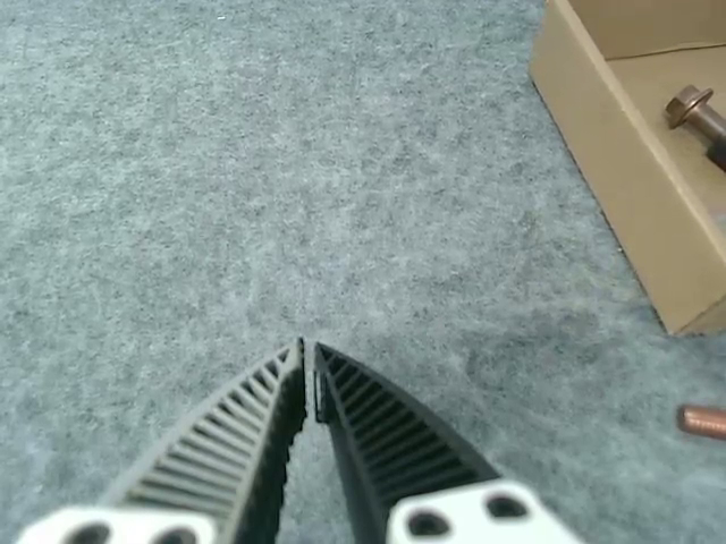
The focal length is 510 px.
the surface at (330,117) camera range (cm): 24.4
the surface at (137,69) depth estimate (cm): 26.2
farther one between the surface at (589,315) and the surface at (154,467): surface at (589,315)
